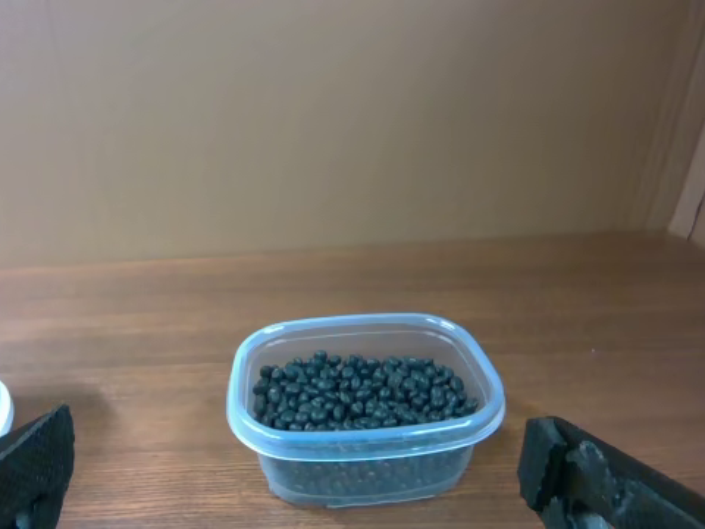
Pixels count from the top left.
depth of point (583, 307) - 506 millimetres
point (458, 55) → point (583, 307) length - 310 millimetres
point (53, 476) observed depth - 83 millimetres
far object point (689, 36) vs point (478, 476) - point (689, 36)
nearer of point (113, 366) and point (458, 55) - point (113, 366)
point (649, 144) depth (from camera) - 644 millimetres
